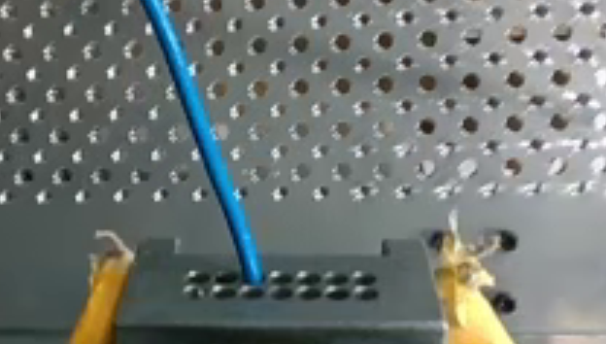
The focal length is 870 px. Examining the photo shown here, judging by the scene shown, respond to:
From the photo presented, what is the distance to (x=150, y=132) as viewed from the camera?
0.43 m

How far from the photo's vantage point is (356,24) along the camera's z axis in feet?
1.37

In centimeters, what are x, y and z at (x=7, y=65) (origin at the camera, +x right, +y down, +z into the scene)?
(-14.5, -5.2, 43.0)

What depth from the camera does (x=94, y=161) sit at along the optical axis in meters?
0.43

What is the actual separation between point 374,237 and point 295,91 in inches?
3.16

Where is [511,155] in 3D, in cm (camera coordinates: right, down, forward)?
(9.8, -0.7, 41.6)

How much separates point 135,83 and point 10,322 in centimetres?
14.0

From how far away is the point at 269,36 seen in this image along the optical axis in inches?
16.49

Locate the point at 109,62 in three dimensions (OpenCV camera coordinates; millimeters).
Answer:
(-94, -53, 426)

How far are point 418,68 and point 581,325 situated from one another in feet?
0.48

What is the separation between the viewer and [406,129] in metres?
0.42

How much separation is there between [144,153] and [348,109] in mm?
102

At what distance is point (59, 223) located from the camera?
1.431ft

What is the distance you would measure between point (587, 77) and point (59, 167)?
0.840 feet

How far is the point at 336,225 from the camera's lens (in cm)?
42.6

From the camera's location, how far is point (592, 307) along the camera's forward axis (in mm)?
420

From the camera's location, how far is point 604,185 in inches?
16.31

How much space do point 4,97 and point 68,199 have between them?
59 mm
